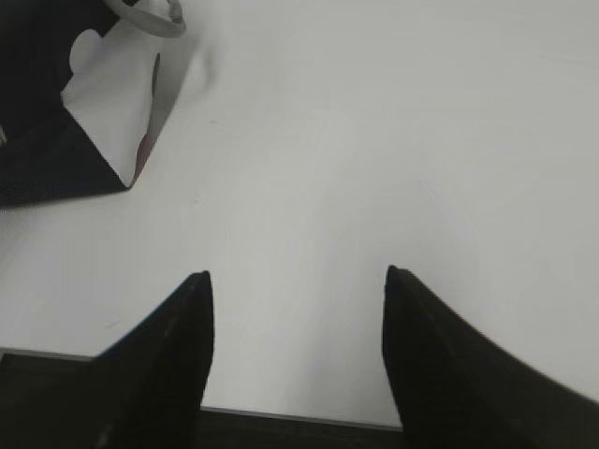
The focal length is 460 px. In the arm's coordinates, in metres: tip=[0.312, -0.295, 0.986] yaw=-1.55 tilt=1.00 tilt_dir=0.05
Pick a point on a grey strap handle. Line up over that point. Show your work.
Grey strap handle: pixel (171, 28)
Where the gripper would land: (304, 426)
Offset right in the picture ≈ -0.105 m
Offset up in the picture ≈ 0.294 m
Picture right, in the arm's axes = (cos(yaw), sin(yaw)) = (cos(-1.55), sin(-1.55)) = (0.021, -1.000)
Picture up, in the arm's axes = (-sin(yaw), cos(yaw)) = (1.000, 0.021)
Move = offset right · picture right + offset up · picture up = -0.105 · (0.021, -1.000) + 0.294 · (1.000, 0.021) = (0.292, 0.111) m
New position = tip + move = (0.312, -0.295) + (0.292, 0.111) = (0.604, -0.184) m
Distance to move = √(0.292² + 0.111²) = 0.312 m
Lined up before moving (within 0.02 m)? 0.312 ≥ 0.02, so no
